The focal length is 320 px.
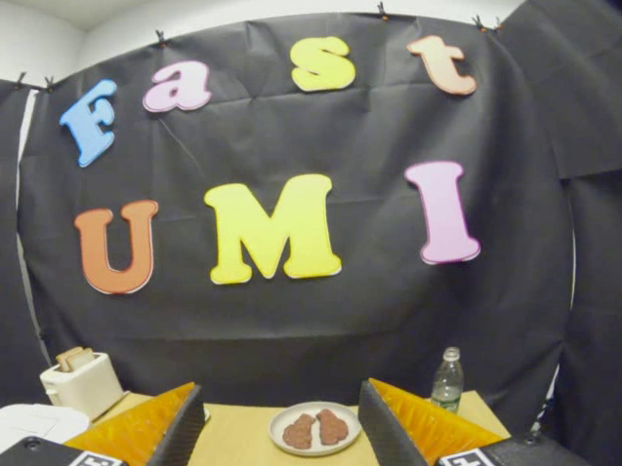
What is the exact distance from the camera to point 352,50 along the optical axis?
0.92 m

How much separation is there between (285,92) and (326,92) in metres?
0.13

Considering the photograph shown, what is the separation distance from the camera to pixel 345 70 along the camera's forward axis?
0.91 m

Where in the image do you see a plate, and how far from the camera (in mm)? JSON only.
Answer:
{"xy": [316, 429], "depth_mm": 553}

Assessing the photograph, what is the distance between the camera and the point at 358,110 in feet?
2.90

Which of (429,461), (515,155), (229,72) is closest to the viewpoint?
(429,461)

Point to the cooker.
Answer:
(15, 425)

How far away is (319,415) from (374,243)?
0.50m

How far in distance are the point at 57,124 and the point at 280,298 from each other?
109.5 cm

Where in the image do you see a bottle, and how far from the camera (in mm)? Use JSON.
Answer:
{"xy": [446, 379], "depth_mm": 474}

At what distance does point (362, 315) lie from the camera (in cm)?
77.8

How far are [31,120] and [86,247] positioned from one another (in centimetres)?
70.1

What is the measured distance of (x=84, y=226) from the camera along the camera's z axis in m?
0.82

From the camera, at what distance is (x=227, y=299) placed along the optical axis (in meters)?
0.81

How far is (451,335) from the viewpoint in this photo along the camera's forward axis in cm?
76.4

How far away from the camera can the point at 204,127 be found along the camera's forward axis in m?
0.88

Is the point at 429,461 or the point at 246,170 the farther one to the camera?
the point at 246,170

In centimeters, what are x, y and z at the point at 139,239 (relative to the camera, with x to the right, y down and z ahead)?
(-50.9, 1.1, 83.9)

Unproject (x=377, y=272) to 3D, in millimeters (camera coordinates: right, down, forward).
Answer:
(174, 113, 798)

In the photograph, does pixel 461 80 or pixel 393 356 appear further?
pixel 461 80
